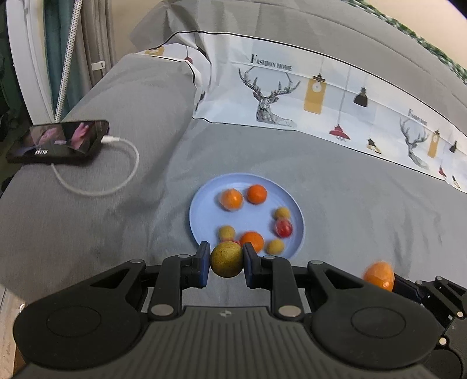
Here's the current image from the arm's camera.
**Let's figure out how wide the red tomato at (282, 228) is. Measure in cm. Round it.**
Roughly 3 centimetres.

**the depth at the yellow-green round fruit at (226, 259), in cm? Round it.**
Close to 12 centimetres.

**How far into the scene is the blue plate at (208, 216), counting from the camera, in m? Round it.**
It's about 0.37 metres away.

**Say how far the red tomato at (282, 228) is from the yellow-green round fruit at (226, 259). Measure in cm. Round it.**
They're about 25 centimetres apart.

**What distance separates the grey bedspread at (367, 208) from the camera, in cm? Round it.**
Approximately 43 centimetres.

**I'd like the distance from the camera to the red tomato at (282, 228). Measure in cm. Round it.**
Depth: 35 centimetres.

